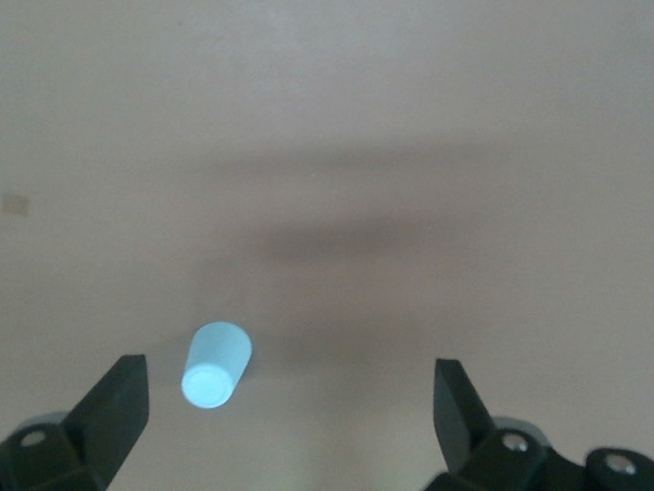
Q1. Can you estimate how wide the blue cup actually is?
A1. 6.6 cm

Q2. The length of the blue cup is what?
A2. 10.1 cm

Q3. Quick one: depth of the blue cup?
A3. 55.1 cm

